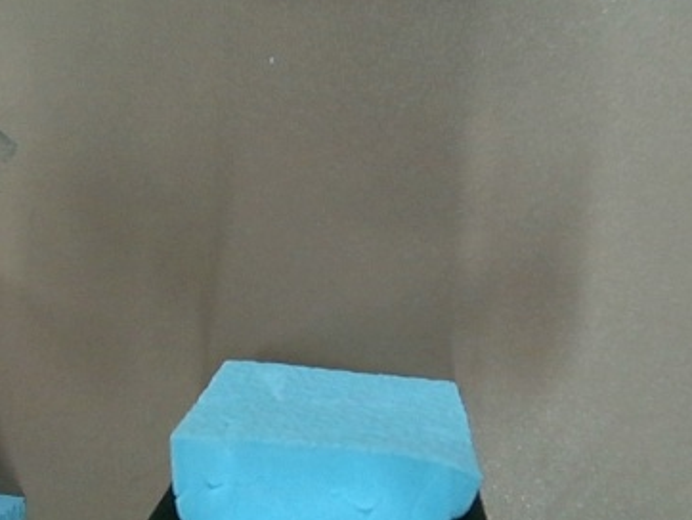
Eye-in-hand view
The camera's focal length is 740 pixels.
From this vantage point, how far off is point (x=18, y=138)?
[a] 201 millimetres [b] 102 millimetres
[a] 201 millimetres
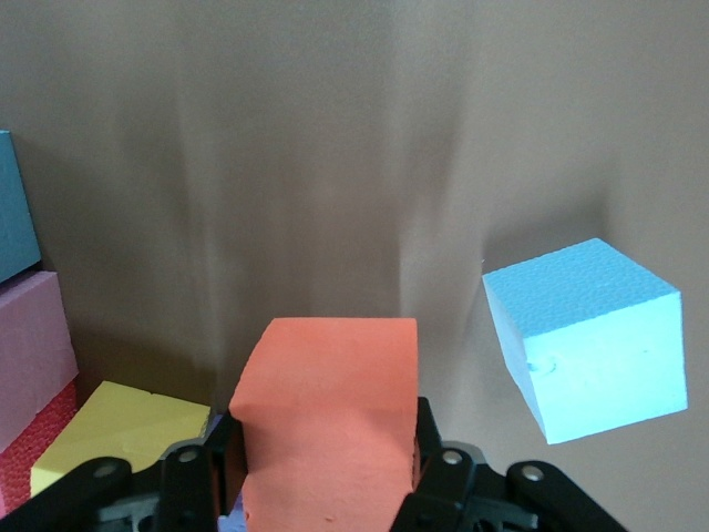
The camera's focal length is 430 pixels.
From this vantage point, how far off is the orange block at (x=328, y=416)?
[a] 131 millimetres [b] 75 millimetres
[a] 131 millimetres
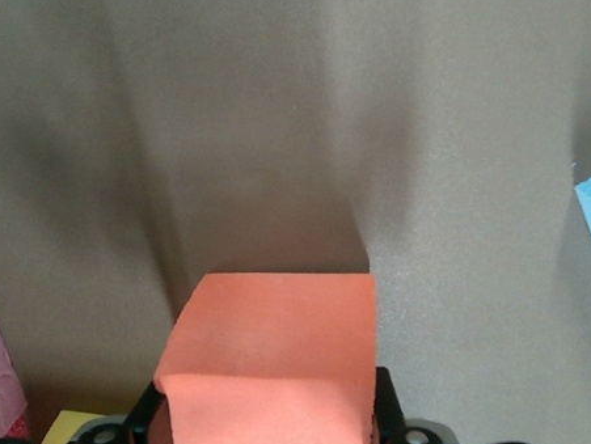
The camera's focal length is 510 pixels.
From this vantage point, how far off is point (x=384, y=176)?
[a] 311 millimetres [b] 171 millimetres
[b] 171 millimetres
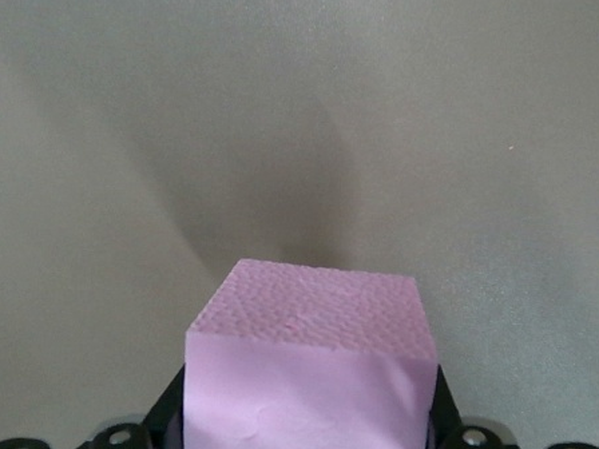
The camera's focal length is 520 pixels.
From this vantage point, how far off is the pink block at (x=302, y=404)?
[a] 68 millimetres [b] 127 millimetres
[b] 127 millimetres
